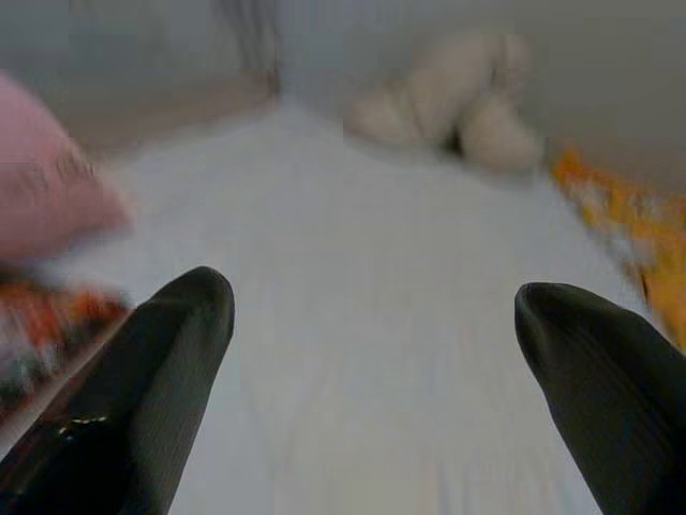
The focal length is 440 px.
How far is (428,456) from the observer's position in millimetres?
314

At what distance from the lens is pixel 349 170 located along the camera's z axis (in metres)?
0.83

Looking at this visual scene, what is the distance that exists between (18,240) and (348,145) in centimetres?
70.5

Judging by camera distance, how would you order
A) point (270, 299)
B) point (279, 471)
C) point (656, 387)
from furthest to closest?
point (270, 299), point (279, 471), point (656, 387)

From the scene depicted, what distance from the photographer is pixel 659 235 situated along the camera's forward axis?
0.84 metres

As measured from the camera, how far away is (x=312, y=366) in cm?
36.7

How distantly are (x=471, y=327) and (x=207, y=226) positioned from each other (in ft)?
1.08

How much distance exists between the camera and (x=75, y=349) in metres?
0.31

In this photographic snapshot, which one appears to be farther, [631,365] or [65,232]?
[65,232]

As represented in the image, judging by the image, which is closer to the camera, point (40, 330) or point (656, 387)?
point (656, 387)

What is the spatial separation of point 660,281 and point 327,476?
2.021 feet

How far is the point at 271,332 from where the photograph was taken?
15.49 inches

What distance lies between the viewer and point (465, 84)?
0.98m

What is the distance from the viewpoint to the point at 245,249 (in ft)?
1.67

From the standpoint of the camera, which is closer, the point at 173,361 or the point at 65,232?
the point at 173,361

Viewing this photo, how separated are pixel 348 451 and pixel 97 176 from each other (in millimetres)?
354

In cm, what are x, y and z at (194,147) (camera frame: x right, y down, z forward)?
(-26.6, -19.7, 78.2)

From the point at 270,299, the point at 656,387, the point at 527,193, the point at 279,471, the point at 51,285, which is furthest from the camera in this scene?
the point at 527,193

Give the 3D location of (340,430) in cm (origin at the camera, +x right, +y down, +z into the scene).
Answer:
(-0.1, 12.7, 31.6)

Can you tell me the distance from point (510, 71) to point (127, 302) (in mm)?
943

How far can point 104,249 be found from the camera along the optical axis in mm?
444

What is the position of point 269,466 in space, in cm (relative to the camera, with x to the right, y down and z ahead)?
(-4.7, 13.6, 28.1)

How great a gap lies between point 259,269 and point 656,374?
0.44 metres
